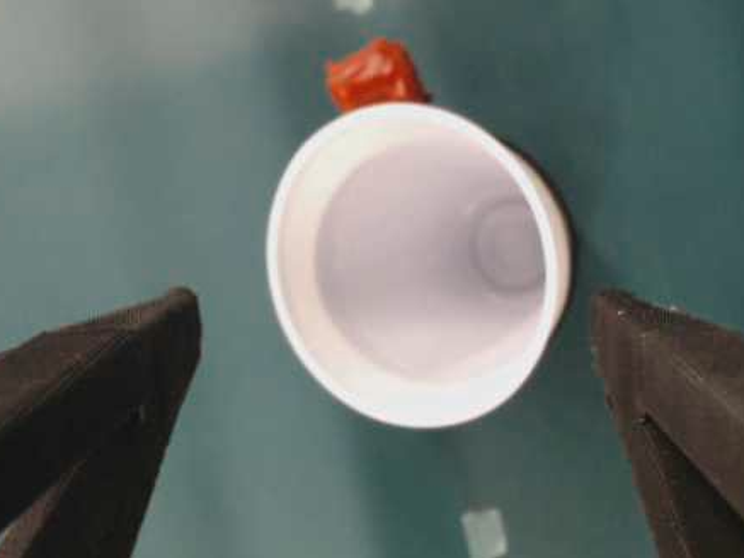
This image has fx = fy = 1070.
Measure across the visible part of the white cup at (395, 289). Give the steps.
Physical size ≈ 7.6 cm
Edge pixels: (328, 390), (496, 139)
Size in the image = √((496 - 328)² + (390 - 139)²) = 302 px
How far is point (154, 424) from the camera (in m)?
0.112
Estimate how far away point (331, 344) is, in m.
0.281
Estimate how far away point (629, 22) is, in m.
0.342
